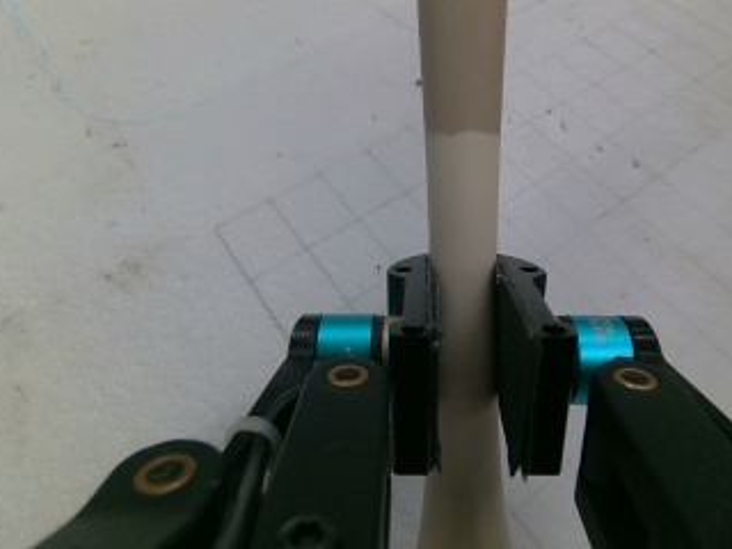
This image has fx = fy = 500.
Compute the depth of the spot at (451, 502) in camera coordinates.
93 millimeters

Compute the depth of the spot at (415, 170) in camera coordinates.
175 millimeters

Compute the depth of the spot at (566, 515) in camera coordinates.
115 millimeters

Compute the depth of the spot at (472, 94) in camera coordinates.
85 millimeters

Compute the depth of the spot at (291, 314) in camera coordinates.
147 millimeters

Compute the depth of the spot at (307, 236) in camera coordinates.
162 millimeters

